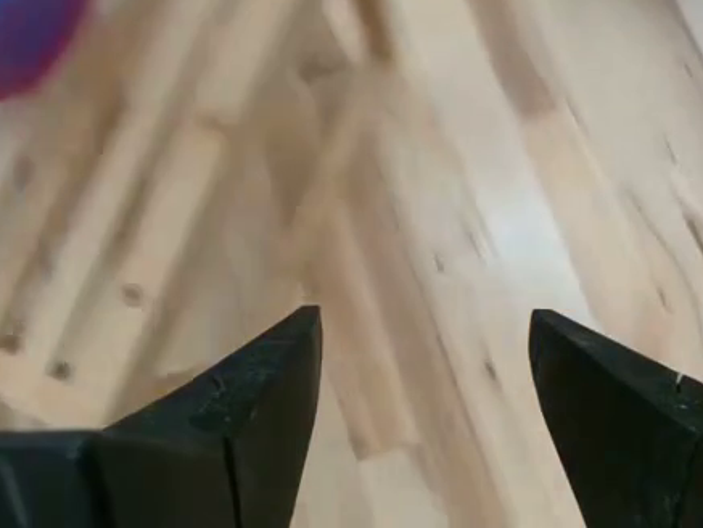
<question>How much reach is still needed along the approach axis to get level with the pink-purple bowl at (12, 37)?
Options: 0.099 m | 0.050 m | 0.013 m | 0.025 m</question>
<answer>0.099 m</answer>
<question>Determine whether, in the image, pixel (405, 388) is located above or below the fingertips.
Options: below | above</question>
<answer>below</answer>
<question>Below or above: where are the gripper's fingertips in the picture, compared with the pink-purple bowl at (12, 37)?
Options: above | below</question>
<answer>below</answer>
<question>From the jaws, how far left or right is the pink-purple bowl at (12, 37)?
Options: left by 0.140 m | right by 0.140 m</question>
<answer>left by 0.140 m</answer>
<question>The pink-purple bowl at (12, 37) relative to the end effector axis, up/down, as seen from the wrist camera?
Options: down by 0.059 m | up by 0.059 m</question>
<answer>up by 0.059 m</answer>
